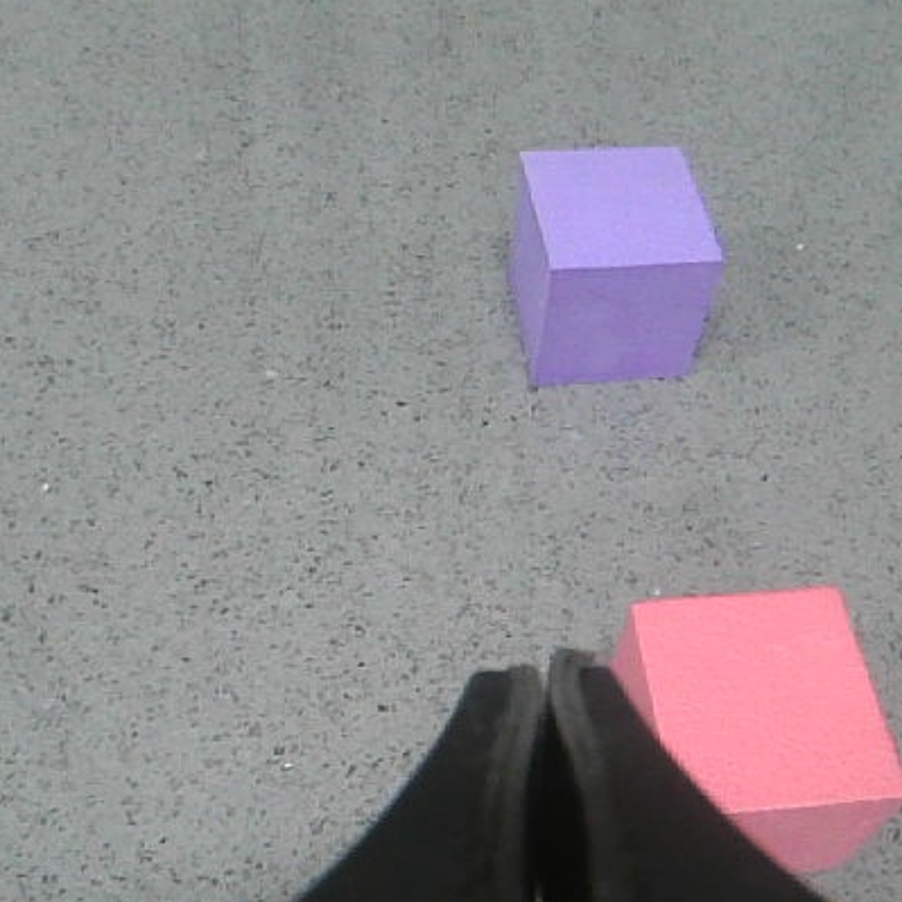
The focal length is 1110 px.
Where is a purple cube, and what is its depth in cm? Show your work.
Location: (616, 265)
Opposite edges: (610, 150), (621, 378)
Size in pixels = √((621 − 610)² + (378 − 150)²) = 228 px
Physical size ≈ 8.3 cm
Depth = focal length × physical size / size in pixels = 1110 × 8.3 / 228 = 40.4 cm
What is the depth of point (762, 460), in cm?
40.6
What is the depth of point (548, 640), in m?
0.353
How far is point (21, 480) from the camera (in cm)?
36.9
